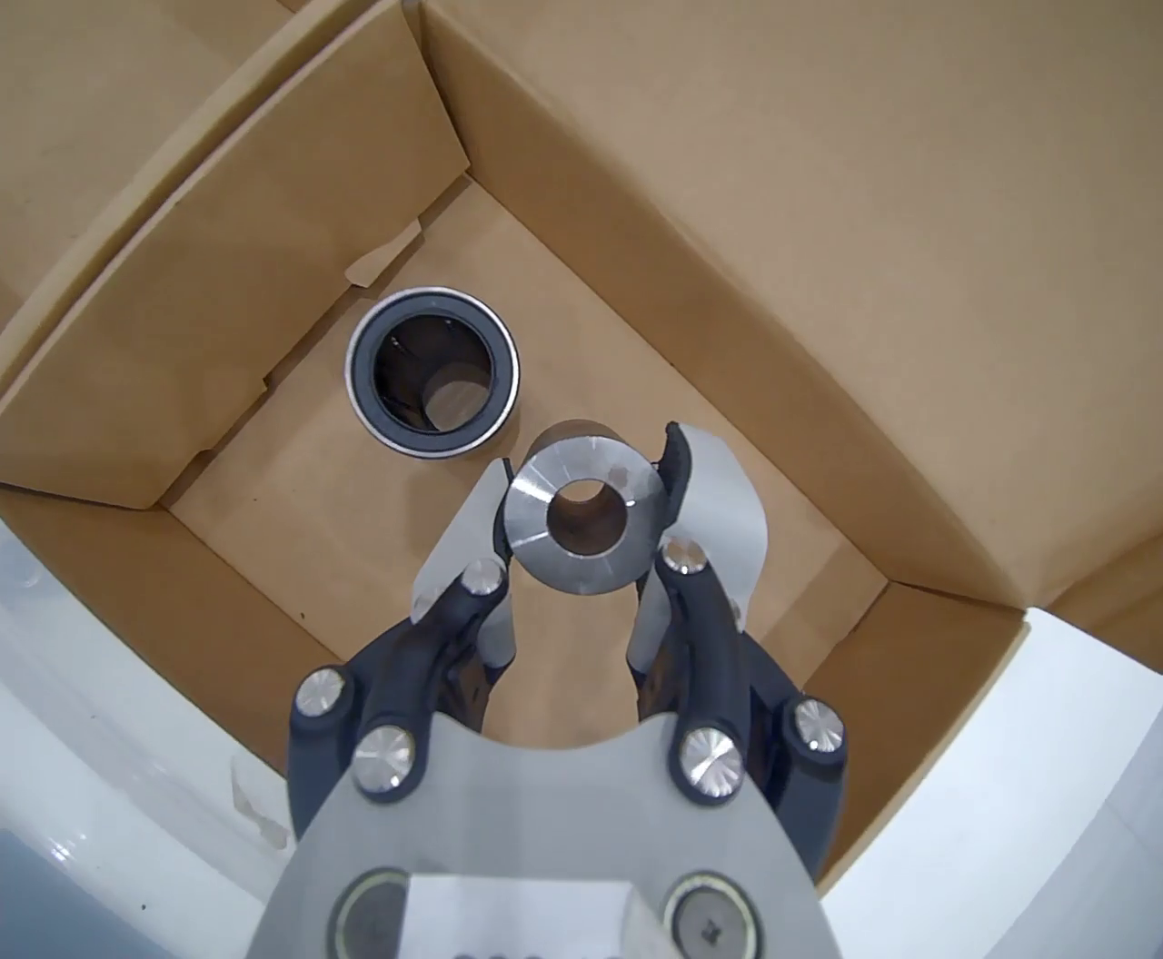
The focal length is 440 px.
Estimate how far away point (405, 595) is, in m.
0.196
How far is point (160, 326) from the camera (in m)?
0.142
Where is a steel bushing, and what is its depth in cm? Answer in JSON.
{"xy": [531, 508], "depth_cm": 10.5}
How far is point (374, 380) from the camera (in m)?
0.129
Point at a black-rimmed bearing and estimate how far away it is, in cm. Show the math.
Location: (362, 376)
Edges: (345, 373), (519, 373)
Size in pixels = 519 − 345 = 174 px
Actual size ≈ 5.0 cm
Distance from the camera = focal length × actual size / size in pixels = 440 × 5.0 / 174 = 12.6 cm
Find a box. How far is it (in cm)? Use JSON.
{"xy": [728, 227], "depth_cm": 13.1}
